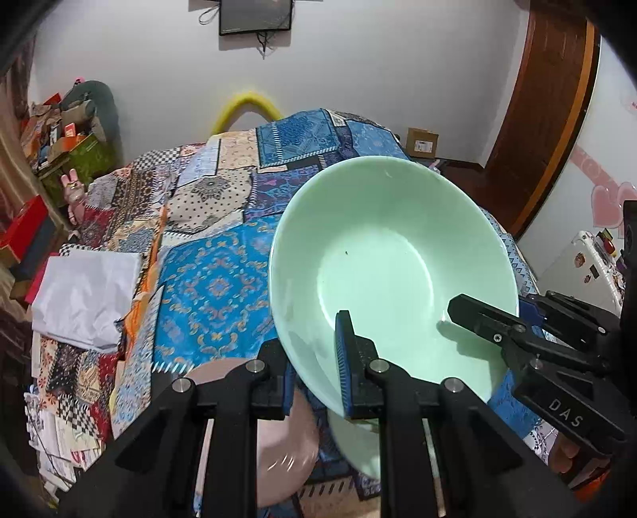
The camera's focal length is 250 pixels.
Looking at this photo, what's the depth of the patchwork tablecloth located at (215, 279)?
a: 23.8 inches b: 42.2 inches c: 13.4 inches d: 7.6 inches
c
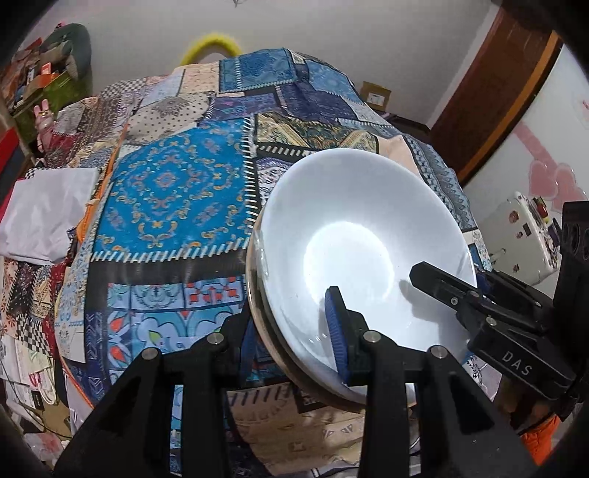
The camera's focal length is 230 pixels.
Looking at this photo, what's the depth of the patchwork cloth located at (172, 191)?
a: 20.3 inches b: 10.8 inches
b
